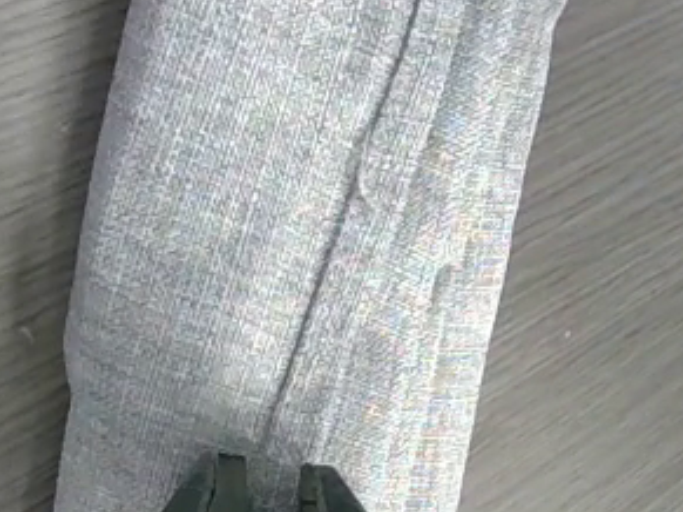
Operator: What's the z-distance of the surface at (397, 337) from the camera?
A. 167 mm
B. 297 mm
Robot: A
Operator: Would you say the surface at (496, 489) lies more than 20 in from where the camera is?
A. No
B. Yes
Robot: A
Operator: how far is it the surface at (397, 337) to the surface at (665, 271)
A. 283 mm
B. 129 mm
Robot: B
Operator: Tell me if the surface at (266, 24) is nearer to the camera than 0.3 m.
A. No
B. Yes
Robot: B
